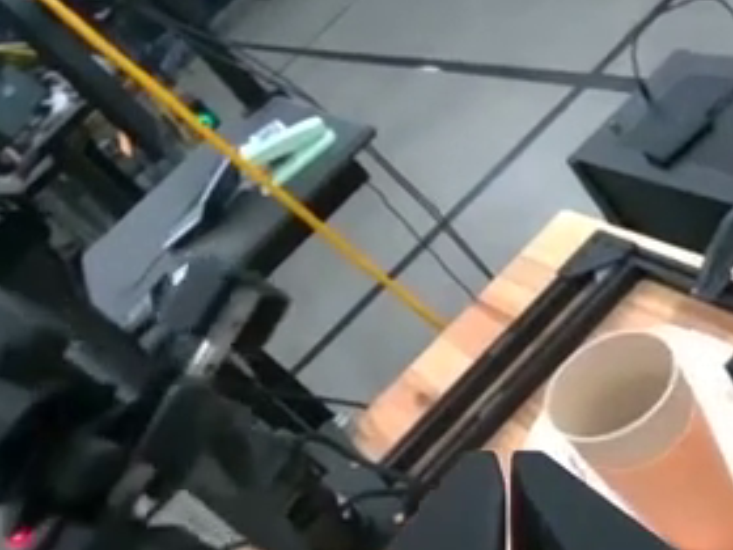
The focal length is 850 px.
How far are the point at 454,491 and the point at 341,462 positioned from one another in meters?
0.708

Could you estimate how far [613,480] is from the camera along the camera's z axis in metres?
0.475

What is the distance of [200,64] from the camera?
1.506 m

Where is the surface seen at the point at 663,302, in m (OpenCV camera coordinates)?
(0.260, 0.024, 0.724)

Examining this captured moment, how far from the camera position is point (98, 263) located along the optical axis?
1453 millimetres

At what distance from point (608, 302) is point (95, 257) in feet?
3.275

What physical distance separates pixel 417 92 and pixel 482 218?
152.6 centimetres

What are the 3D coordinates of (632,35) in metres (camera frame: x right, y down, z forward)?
(1.007, -0.898, 3.202)

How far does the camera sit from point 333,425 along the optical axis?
2.939 feet

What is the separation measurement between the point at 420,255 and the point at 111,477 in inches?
106.80

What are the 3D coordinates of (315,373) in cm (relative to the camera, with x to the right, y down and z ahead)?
(-16.2, 33.0, 284.1)

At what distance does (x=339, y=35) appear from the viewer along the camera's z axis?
5.734 m

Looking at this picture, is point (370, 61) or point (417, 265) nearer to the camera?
point (417, 265)

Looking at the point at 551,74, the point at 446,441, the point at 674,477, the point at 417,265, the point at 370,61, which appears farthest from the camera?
the point at 370,61

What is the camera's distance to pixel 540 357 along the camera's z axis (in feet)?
2.519

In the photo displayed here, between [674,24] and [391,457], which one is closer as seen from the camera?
[391,457]

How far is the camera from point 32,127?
3.684 m

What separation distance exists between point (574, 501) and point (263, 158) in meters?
1.121

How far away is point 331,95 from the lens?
5.084m

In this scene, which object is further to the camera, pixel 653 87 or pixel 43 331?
pixel 653 87

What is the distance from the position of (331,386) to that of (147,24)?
4.936 ft

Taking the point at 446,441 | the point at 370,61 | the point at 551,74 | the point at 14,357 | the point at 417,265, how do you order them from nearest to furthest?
the point at 14,357
the point at 446,441
the point at 417,265
the point at 551,74
the point at 370,61

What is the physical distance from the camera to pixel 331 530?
0.732 metres
